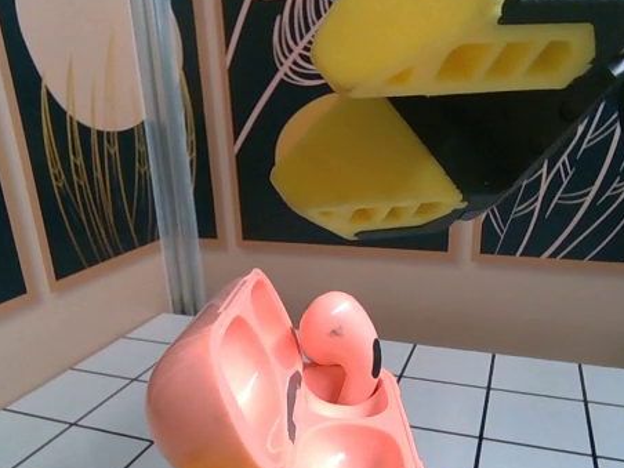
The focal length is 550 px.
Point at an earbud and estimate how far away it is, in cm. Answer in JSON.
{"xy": [341, 343], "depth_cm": 10.2}
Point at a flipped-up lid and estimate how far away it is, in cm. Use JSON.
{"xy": [213, 395], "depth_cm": 7.0}
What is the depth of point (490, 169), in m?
0.190
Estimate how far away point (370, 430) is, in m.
0.086
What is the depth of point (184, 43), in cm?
74.9
